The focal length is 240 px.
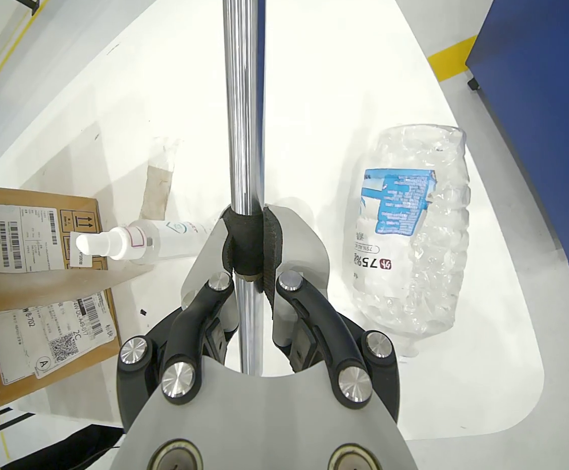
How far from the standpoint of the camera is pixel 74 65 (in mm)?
1436

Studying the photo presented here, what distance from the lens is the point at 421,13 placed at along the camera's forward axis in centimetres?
75.9

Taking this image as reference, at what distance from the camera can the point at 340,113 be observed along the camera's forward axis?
0.230m

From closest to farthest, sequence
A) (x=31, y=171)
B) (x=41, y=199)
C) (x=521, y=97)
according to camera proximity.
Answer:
(x=41, y=199)
(x=31, y=171)
(x=521, y=97)

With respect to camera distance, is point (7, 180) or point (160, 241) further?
point (7, 180)

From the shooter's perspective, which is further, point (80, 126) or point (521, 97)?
point (521, 97)

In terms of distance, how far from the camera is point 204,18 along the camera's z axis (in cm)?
28.6

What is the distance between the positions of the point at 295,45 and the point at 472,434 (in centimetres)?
39.5

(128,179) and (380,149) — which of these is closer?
(380,149)

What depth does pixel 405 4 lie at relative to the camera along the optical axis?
0.776 metres

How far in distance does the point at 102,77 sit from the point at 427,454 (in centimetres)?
133.6

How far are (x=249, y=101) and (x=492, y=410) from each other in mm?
282

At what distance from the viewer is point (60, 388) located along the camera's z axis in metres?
0.389

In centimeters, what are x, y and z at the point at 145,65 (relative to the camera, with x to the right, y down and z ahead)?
(-20.8, -24.7, 32.4)

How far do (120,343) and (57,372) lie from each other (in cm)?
8.1

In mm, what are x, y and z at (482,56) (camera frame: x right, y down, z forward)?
(528, -468, 589)

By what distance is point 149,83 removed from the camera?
32.2 centimetres

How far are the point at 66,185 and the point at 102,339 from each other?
276mm

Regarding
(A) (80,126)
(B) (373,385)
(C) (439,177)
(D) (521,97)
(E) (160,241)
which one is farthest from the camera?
(D) (521,97)

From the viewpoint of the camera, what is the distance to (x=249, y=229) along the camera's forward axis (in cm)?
11.4

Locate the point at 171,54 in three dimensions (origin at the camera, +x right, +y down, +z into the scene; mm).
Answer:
(-160, -248, 306)

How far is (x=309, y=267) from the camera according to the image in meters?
0.095

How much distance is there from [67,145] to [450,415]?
2.096 feet
